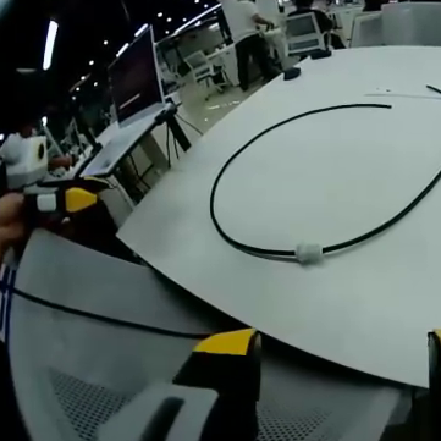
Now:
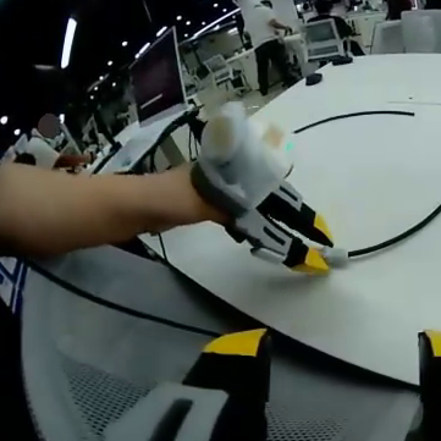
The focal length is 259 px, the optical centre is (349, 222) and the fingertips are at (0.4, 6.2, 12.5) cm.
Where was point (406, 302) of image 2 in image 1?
[386, 296]
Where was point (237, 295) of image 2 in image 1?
[220, 296]
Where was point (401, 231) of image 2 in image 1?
[378, 224]
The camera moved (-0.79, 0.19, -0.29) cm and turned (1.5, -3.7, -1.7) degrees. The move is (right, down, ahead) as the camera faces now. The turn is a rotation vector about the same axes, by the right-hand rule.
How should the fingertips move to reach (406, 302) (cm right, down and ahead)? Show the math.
In image 1: (386, 296)
Lens distortion: small
With the camera's turn undone = (386, 296) rotated by (-1.5, 3.7, 1.7) degrees = (401, 306)
Parallax in x = 401 - 406 = -5 px, too small to triangulate
Depth ~ 25.8 cm
Right of the camera ~ 6.0 cm
Down from the camera ~ 8.4 cm
Offset = (right, down, depth) - fingertips = (6.0, 8.4, 25.8) - (0.4, 6.2, 12.5) = (5.6, 2.2, 13.3) cm
Between the fingers? no
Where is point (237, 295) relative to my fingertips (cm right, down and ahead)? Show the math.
In image 1: (220, 296)
Lens distortion: too large to triangulate
Depth ~ 30.7 cm
Right of the camera ~ -14.6 cm
Down from the camera ~ 9.6 cm
Offset = (right, down, depth) - fingertips = (-14.6, 9.6, 30.7) - (0.4, 6.2, 12.5) = (-15.0, 3.4, 18.2) cm
Between the fingers? no
